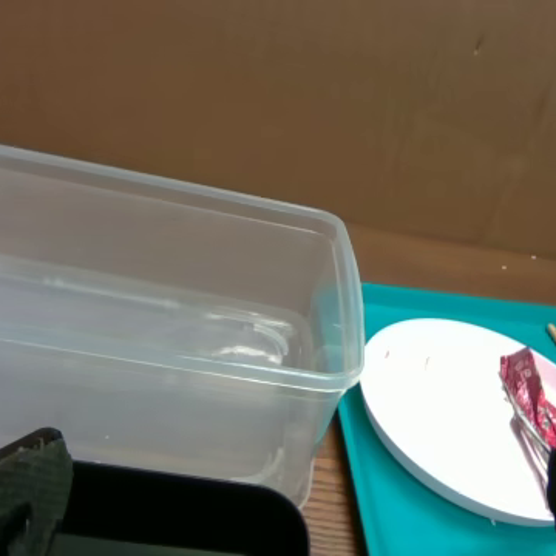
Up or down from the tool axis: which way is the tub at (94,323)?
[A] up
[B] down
B
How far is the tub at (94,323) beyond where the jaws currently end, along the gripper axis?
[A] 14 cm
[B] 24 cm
B
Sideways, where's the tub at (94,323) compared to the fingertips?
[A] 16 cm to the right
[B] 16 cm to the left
B
